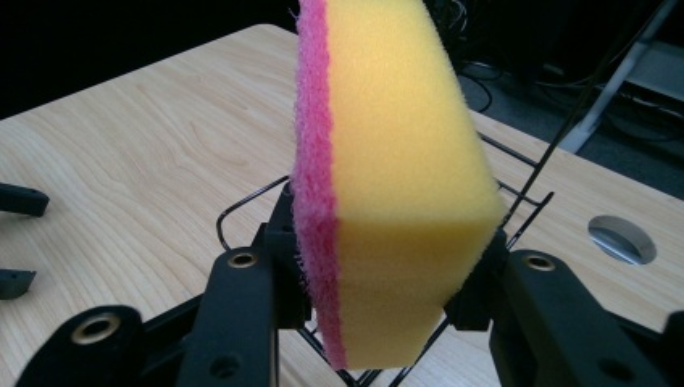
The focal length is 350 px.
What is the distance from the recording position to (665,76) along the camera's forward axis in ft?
3.900

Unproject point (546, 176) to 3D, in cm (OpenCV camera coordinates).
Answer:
(19.8, -1.6, 33.8)

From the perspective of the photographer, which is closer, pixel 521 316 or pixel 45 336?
pixel 521 316

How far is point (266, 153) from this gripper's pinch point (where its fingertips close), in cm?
25.7

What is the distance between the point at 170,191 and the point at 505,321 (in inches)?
12.14

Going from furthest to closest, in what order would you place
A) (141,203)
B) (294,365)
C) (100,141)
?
1. (100,141)
2. (141,203)
3. (294,365)

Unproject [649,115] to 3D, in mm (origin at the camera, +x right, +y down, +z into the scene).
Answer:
(1434, -363, 1620)

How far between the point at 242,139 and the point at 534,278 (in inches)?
13.29

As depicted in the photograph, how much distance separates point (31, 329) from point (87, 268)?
4.8cm

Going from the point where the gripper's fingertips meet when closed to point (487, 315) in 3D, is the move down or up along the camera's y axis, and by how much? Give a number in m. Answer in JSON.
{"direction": "down", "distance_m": 0.021}

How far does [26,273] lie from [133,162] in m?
0.135

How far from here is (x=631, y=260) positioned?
28.3 centimetres

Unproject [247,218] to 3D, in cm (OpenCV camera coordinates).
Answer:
(-7.9, 2.1, 29.6)

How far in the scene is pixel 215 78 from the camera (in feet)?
1.474

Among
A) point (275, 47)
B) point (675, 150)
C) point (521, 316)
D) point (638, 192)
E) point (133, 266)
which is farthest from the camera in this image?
point (675, 150)

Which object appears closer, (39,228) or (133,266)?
(133,266)

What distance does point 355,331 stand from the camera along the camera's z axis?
0.249 feet

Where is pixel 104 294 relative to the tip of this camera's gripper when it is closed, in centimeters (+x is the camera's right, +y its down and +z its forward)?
(-17.7, 6.5, 13.5)

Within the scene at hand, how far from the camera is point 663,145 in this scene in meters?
1.476

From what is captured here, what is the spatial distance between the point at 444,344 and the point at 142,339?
209mm

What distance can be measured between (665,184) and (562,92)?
0.605m

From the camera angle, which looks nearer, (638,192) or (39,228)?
(39,228)

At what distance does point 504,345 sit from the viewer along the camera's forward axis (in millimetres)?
70

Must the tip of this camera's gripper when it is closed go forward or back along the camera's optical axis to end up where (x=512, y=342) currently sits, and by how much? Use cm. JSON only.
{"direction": "back", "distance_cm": 4.4}

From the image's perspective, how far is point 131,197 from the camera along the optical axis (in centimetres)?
30.9

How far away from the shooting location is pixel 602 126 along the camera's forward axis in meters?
1.553

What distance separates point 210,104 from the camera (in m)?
0.408
